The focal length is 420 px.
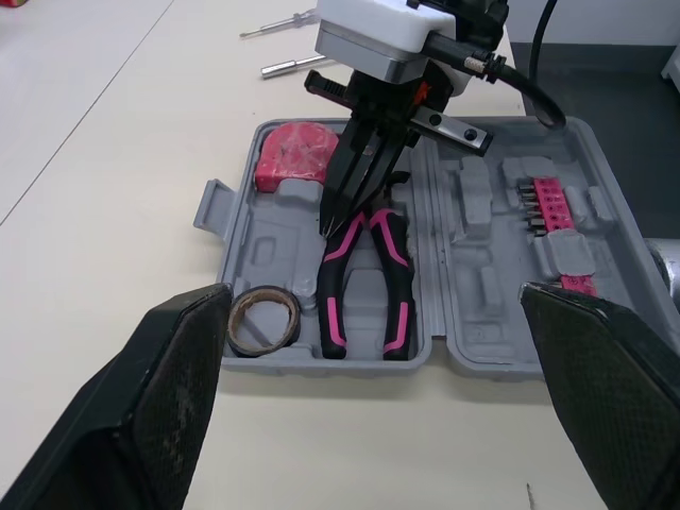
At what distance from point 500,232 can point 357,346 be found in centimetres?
11.9

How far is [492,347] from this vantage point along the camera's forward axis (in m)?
0.217

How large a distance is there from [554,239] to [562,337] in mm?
179

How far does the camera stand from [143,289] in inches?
10.11

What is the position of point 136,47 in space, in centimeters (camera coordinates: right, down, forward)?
(-22.7, -23.1, 44.6)

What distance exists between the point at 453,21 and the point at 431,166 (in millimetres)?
131

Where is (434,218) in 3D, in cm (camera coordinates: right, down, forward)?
(5.6, -2.4, 25.7)

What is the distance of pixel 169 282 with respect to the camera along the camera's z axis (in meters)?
0.259

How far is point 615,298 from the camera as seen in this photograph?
0.231 meters

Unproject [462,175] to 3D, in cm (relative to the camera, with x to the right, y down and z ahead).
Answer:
(8.1, -5.5, 27.9)

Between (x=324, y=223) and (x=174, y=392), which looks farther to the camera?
(x=324, y=223)

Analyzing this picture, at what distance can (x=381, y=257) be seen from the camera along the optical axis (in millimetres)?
247

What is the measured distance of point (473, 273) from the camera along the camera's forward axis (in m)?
0.247

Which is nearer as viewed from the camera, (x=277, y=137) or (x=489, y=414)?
(x=489, y=414)

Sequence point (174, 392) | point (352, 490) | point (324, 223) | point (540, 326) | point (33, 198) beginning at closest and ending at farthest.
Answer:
point (174, 392) → point (540, 326) → point (352, 490) → point (324, 223) → point (33, 198)

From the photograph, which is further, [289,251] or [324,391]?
[289,251]

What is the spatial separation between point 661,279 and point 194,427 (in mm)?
246

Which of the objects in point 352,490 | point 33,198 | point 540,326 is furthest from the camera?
point 33,198

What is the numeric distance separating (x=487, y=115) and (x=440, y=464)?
0.266m

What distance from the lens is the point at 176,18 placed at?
1.567ft

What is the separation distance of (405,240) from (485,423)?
109mm

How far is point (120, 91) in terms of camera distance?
39.5 centimetres

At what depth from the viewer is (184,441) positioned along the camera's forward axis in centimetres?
6.9
